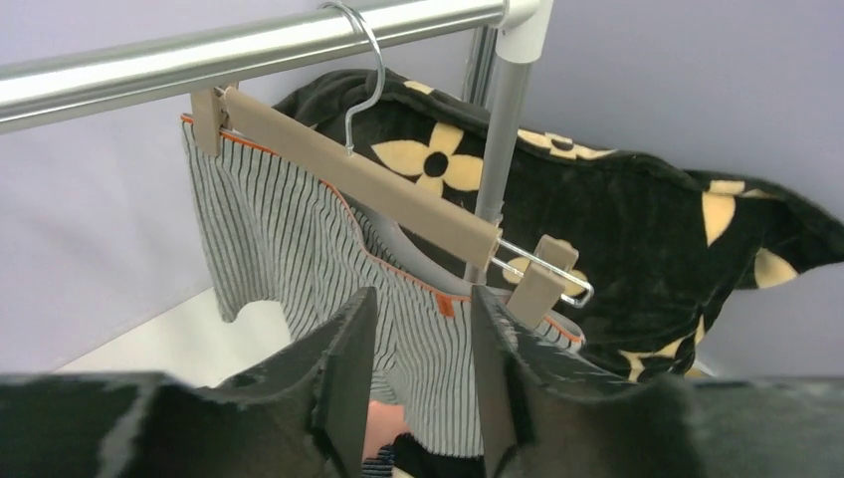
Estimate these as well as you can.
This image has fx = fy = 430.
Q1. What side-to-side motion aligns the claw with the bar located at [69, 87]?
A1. left by 11.7 centimeters

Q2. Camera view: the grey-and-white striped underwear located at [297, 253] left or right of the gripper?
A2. left

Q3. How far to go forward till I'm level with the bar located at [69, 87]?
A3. 4.9 centimeters

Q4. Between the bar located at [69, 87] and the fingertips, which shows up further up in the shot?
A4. the bar located at [69, 87]

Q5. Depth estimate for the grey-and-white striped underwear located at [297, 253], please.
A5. 33.4 centimeters

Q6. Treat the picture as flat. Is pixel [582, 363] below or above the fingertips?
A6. below

